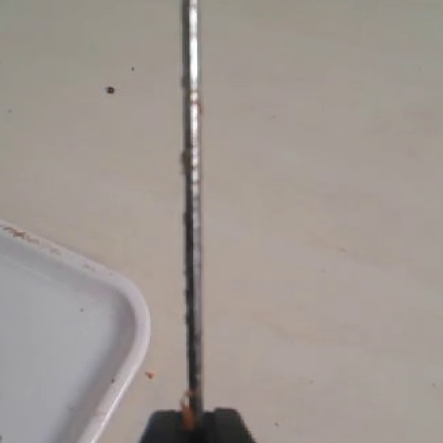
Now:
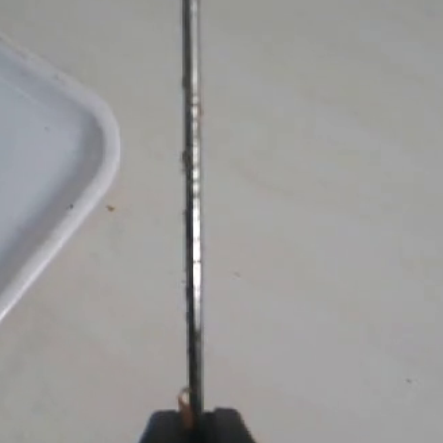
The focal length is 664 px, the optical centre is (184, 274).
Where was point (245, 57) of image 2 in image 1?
[249, 219]
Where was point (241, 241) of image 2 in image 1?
[271, 388]
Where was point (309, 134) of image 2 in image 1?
[318, 278]
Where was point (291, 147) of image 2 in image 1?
[303, 293]
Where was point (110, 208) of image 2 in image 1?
[149, 375]
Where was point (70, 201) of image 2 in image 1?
[111, 375]
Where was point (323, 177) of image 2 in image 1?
[338, 316]
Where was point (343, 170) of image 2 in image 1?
[356, 307]
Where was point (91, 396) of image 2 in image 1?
out of view
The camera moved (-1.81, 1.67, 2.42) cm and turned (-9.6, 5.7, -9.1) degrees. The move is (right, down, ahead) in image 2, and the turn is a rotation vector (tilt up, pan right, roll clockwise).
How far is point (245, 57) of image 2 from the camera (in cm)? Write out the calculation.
Same point in image 1: (249, 219)
Lens distortion: small
With the camera's turn undone = (249, 219) rotated by (9.6, -5.7, 9.1) degrees = (201, 111)
Parallax in y = 111 − 57 = 54 px
Pixels from centre = 111 − 274 = -163 px
Depth = (focal length × move down − pixels from centre × move ahead) ÷ parallax = (664 × 1.67 − (-163) × 2.42) ÷ 54 = (1108.88 − (-394.46)) ÷ 54 = 1503.34 ÷ 54 = 27.8 cm
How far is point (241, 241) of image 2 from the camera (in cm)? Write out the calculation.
Same point in image 1: (271, 388)
Lens distortion: small
With the camera's turn undone = (271, 388) rotated by (9.6, -5.7, 9.1) degrees = (194, 282)
Parallax in x = 194 − 241 = -47 px
Pixels from centre = 194 − 184 = 10 px
Depth = (focal length × move right − pixels from centre × move ahead) ÷ parallax = (664 × (-1.81) − 10 × 2.42) ÷ (-47) = (-1201.84 − 24.2) ÷ (-47) = -1226.04 ÷ (-47) = 26.1 cm
